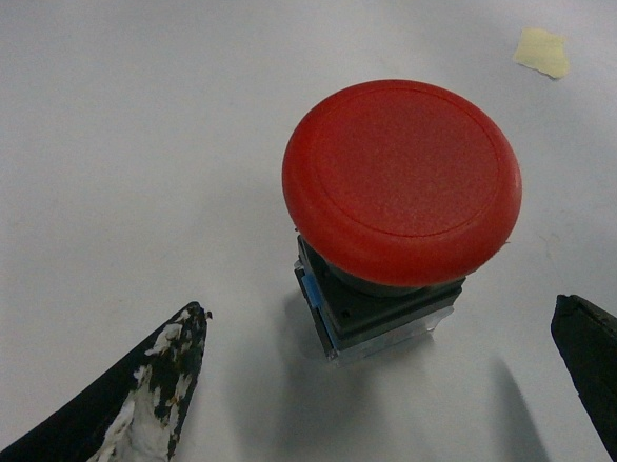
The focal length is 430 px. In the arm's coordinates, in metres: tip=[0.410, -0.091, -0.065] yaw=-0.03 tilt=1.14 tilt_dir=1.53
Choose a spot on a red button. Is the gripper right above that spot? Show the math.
Red button: pixel (403, 182)
Where the gripper would land: (383, 312)
Error right in the image ~ 0.000 m
Error up in the image ~ 0.004 m
Image right, in the arm's axes = (cos(yaw), sin(yaw)) = (cos(-0.03), sin(-0.03)) = (1.000, -0.030)
Image up, in the arm's axes = (-sin(yaw), cos(yaw)) = (0.030, 1.000)
Move = error right * image right + error up * image up = 0.000 * (1.000, -0.030) + 0.004 * (0.030, 1.000) = (0.000, 0.004) m
Goal = tip + move = (0.410, -0.091) + (0.000, 0.004) = (0.410, -0.087) m
Distance to move = sqrt(0.000**2 + 0.004**2) = 0.004 m
Lined up (within 0.02 m)? 0.004 < 0.02, so yes
